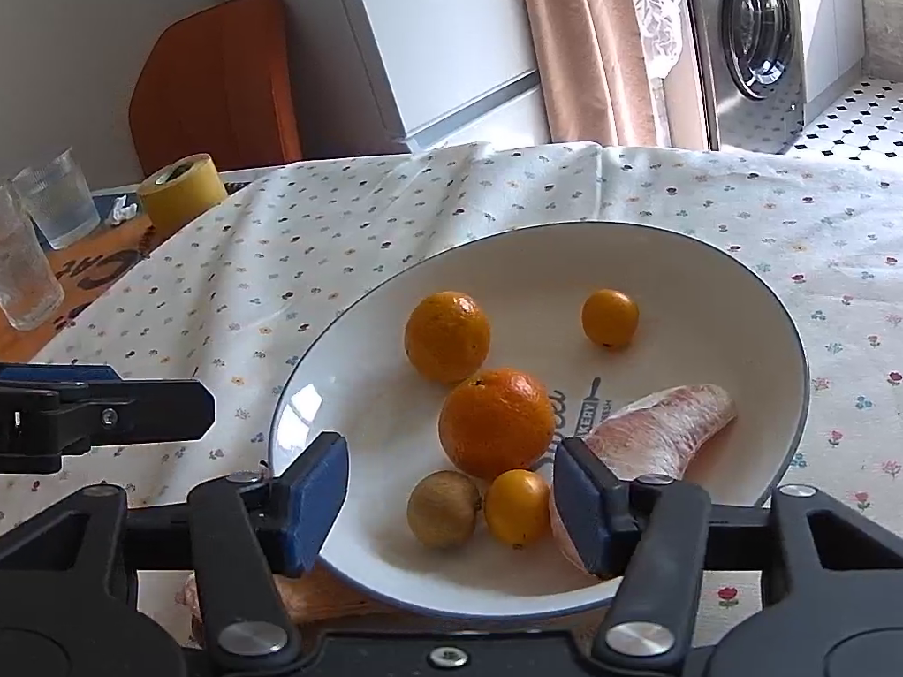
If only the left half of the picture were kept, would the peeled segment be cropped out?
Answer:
yes
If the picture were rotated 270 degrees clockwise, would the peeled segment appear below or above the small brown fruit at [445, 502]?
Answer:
above
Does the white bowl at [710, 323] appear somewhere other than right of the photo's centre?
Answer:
no
